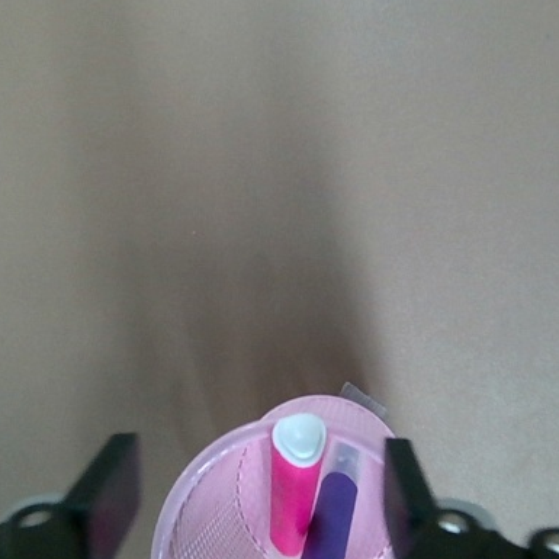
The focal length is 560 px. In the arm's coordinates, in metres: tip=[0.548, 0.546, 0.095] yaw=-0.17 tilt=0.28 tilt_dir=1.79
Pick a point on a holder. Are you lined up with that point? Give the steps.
Holder: at (203, 523)
Going straight down, the gripper lands at: (264, 460)
Gap right in the image ≈ -0.023 m
Gap up in the image ≈ -0.024 m
Image right, in the arm's axes = (cos(yaw), sin(yaw)) = (cos(-0.17), sin(-0.17)) = (0.986, -0.169)
Image up, in the arm's axes = (-sin(yaw), cos(yaw)) = (0.169, 0.986)
Move = gap right × image right + gap up × image up = -0.023 × (0.986, -0.169) + (-0.024) × (0.169, 0.986) = (-0.027, -0.020) m
Target = tip + move = (0.548, 0.546) + (-0.027, -0.020) = (0.521, 0.526) m
Distance to move = √((-0.027)² + (-0.020)²) = 0.034 m
Lined up (within 0.02 m)? 0.034 ≥ 0.02, so no
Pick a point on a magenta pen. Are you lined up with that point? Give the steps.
Magenta pen: at (294, 492)
Going straight down, the gripper lands at: (264, 460)
Gap right in the image ≈ 0.008 m
Gap up in the image ≈ -0.012 m
Image right, in the arm's axes = (cos(yaw), sin(yaw)) = (cos(-0.17), sin(-0.17)) = (0.986, -0.169)
Image up, in the arm's axes = (-sin(yaw), cos(yaw)) = (0.169, 0.986)
Move = gap right × image right + gap up × image up = 0.008 × (0.986, -0.169) + (-0.012) × (0.169, 0.986) = (0.006, -0.013) m
Target = tip + move = (0.548, 0.546) + (0.006, -0.013) = (0.554, 0.533) m
Distance to move = √(0.006² + (-0.013)²) = 0.014 m
Lined up (within 0.02 m)? 0.014 < 0.02, so yes
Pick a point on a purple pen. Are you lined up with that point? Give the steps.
Purple pen: at (327, 552)
Going straight down, the gripper lands at: (264, 460)
Gap right in the image ≈ 0.016 m
Gap up in the image ≈ -0.036 m
Image right, in the arm's axes = (cos(yaw), sin(yaw)) = (cos(-0.17), sin(-0.17)) = (0.986, -0.169)
Image up, in the arm's axes = (-sin(yaw), cos(yaw)) = (0.169, 0.986)
Move = gap right × image right + gap up × image up = 0.016 × (0.986, -0.169) + (-0.036) × (0.169, 0.986) = (0.010, -0.038) m
Target = tip + move = (0.548, 0.546) + (0.010, -0.038) = (0.558, 0.508) m
Distance to move = √(0.010² + (-0.038)²) = 0.039 m
Lined up (within 0.02 m)? 0.039 ≥ 0.02, so no
